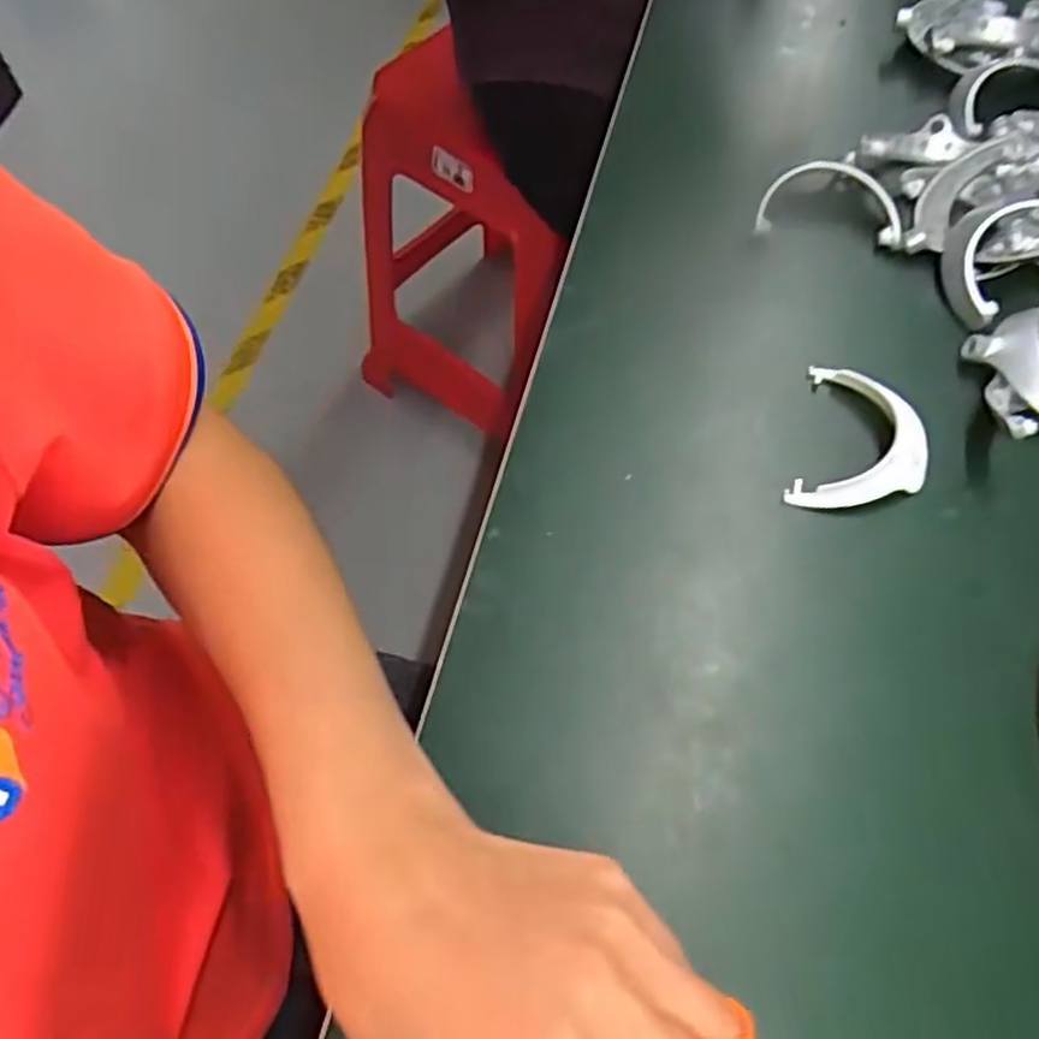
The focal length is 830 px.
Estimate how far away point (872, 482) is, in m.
0.329
